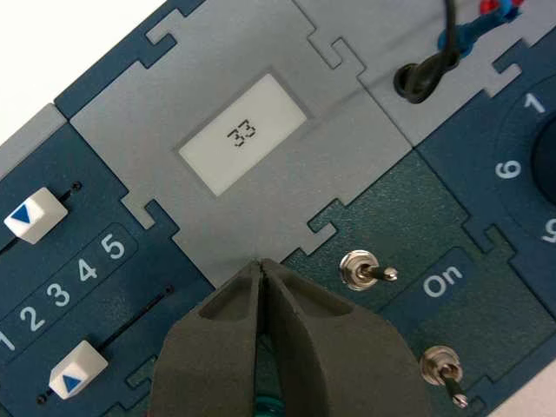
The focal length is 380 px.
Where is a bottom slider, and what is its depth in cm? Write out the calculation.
Location: (77, 370)
Endpoints: (63, 359), (88, 384)
Size in the image = √((88 - 63)² + (384 - 359)²) = 35 px
Physical size ≈ 1.4 cm
Depth = focal length · physical size / size in the image = 380 · 1.4 / 35 = 15.2 cm
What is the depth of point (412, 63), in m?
0.150
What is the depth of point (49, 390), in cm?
15.4
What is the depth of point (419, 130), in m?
0.153
